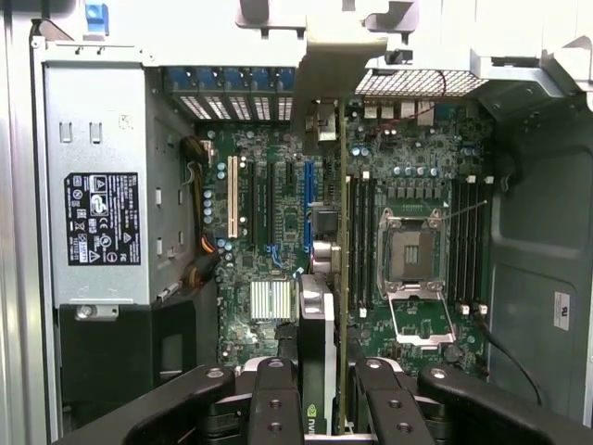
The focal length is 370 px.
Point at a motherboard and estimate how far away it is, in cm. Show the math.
Pixel: (419, 181)
Edge pixels: (207, 235), (487, 240)
Size in the image = √((487 − 207)² + (240 − 235)²) = 280 px
Real size ≈ 31.3 cm
Distance = focal length × real size / size in the image = 370 × 31.3 / 280 = 41.4 cm
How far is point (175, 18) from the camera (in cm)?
40.2
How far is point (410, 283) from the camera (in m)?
0.409
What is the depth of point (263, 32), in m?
0.409
